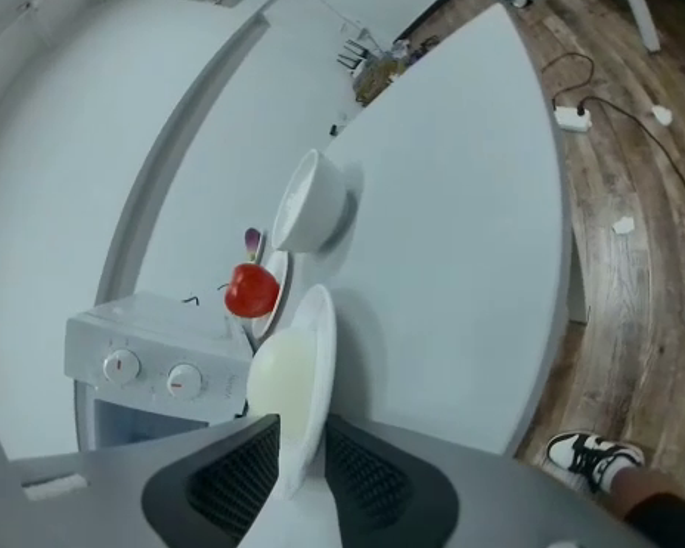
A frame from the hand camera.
Query: Camera-to-spot at pixel (x=228, y=356) range (cm)? Roughly is fine. Reply in plain English.
Result: About 23cm.
Query: How far away from the viewer does the spot at pixel (x=436, y=152) sit (cm)? Roughly is fine. Reply in plain English.
Result: 13cm from the camera.
Query: What is the depth value of the spot at pixel (x=198, y=155) (cm)? Roughly is fine. Reply in plain English.
Result: It's 119cm away.
